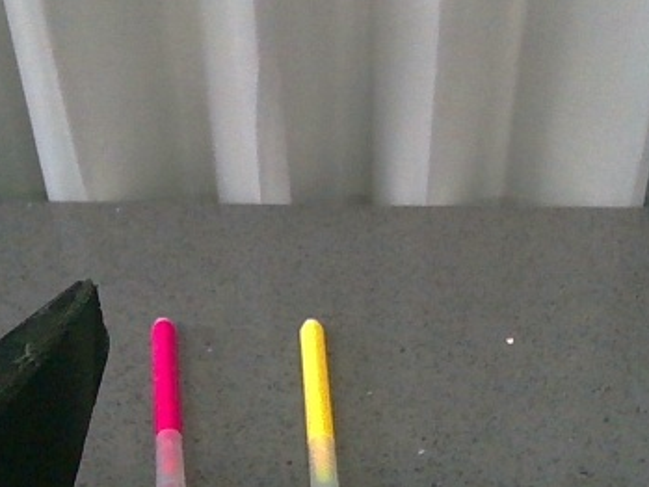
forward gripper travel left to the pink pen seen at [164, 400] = 23.0 cm.
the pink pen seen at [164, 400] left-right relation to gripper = Left.
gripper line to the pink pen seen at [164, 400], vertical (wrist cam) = 28.8 cm down.
